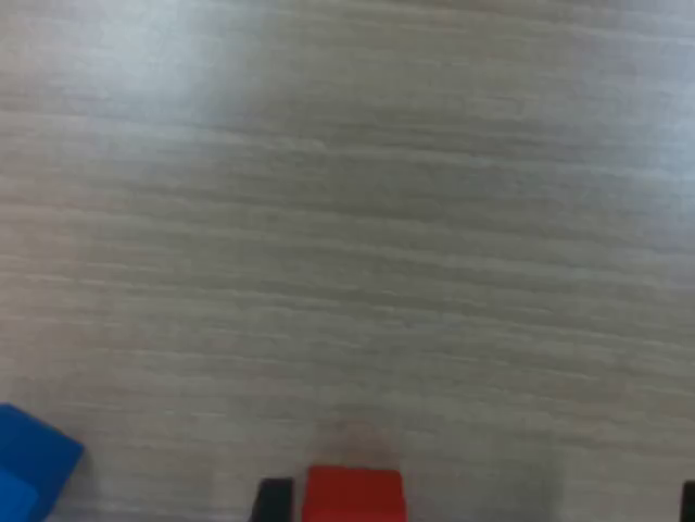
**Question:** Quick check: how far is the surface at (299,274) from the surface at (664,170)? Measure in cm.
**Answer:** The direct distance between the surface at (299,274) and the surface at (664,170) works out to 9.9 cm.

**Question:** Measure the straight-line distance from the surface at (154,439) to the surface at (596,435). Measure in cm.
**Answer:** The Euclidean distance from the surface at (154,439) to the surface at (596,435) measures 12.0 cm.

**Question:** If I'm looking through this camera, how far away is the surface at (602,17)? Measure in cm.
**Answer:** The z-distance from the camera to the surface at (602,17) is 17.0 cm.

